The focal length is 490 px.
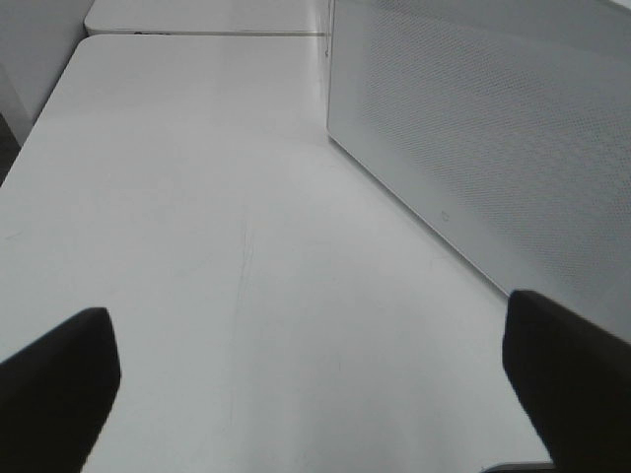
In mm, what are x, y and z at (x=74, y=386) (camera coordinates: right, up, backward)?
(-49, -35, -101)

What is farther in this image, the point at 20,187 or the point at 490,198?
the point at 20,187

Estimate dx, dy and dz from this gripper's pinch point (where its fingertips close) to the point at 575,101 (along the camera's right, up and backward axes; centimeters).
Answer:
(14.8, 9.6, -15.8)

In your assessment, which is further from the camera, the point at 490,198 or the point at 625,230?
the point at 490,198

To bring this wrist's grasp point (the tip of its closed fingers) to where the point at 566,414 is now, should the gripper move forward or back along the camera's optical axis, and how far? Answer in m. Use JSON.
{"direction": "back", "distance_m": 0.023}

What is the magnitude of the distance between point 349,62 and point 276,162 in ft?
0.440

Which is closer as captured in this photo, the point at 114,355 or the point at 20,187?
the point at 114,355

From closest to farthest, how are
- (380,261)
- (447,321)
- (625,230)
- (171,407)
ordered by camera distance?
(625,230) < (171,407) < (447,321) < (380,261)

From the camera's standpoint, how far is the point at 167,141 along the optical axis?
0.544 metres

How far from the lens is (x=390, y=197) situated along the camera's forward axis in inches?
19.42

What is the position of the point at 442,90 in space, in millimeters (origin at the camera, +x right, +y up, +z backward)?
(96, 93, -363)

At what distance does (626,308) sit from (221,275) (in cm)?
30.3

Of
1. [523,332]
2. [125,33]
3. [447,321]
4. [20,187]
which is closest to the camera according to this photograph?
[523,332]

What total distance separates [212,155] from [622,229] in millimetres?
387

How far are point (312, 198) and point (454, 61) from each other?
0.658ft

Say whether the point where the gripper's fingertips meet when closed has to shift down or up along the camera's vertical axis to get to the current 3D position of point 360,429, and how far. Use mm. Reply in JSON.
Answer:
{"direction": "down", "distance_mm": 121}

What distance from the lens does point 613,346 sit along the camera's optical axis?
0.296 feet

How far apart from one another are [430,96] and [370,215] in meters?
0.141

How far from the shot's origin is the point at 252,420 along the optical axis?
350 millimetres

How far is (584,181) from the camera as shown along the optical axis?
294 mm

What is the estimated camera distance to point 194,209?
1.575 feet

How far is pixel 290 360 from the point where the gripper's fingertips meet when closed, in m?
0.272

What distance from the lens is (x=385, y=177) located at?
0.480 m

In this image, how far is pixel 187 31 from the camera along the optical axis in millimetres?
692

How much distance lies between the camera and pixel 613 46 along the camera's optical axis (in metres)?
0.247

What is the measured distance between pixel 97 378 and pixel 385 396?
0.290 meters

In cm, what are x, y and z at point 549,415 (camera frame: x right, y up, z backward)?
(5.0, -4.2, -10.4)
